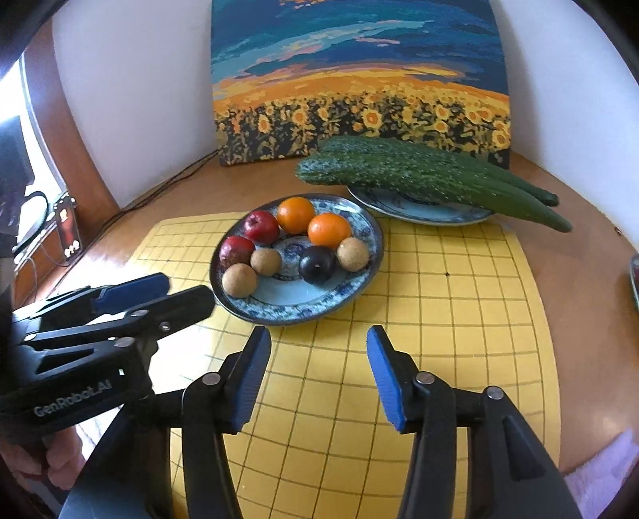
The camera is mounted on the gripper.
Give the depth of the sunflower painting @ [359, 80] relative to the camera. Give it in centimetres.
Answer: 28cm
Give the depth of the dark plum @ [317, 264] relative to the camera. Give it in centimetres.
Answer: 17cm
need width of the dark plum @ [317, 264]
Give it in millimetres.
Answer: 27mm
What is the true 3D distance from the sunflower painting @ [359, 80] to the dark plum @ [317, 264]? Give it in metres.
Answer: 0.30m
